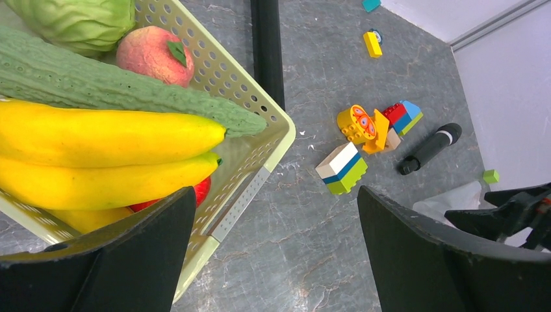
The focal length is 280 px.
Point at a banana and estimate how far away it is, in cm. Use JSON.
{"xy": [73, 138], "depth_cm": 16.0}
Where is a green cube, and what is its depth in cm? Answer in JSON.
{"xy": [490, 175], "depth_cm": 70.0}
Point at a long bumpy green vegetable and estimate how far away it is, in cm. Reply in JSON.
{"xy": [52, 77], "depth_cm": 18.2}
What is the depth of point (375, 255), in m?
0.122
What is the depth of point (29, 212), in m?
0.177
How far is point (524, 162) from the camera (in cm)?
69.1
